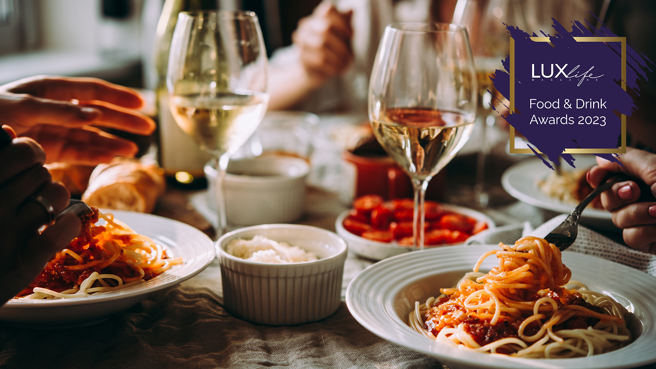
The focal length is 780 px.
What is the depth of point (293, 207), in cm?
87.6
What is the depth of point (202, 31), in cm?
75.0
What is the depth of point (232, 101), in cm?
77.6
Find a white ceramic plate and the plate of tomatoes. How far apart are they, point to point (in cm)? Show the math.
White ceramic plate: at (393, 247), depth ≈ 73.0 cm
Plate of tomatoes: at (395, 225), depth ≈ 78.2 cm
Offset across the image ≈ 1.9 cm
Depth offset = 78.2 − 73.0 = 5.2 cm
Total distance = √(offset across the image² + depth offset²) = √(1.9² + 5.2²) = 5.5 cm
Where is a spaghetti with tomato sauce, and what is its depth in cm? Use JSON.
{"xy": [523, 308], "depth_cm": 57.2}
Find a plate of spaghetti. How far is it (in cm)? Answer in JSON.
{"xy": [555, 187], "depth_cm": 86.3}
